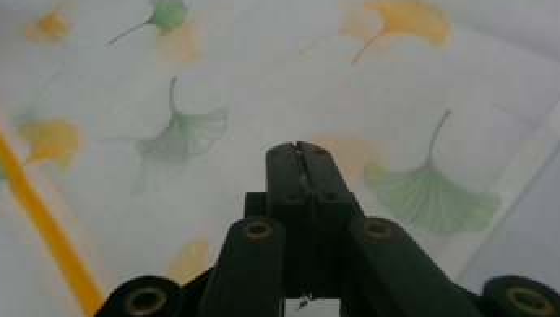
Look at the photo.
The z-distance from the camera to pixel column 304, row 137 is 7 inches.
Measured in 3D, the distance from pixel column 73, row 275 to pixel column 427, row 208 is 7 inches.
Pixel column 187, row 46 and pixel column 309, row 122 are 4 inches apart.
Along the camera's viewing axis, pixel column 518, row 233 is 6 inches out.
Pixel column 309, row 122 is at a depth of 7 inches.
With pixel column 427, row 208 set to zero depth, pixel column 187, row 46 sits at 3 inches.
Pixel column 179, row 191 sits 7 inches from the camera.
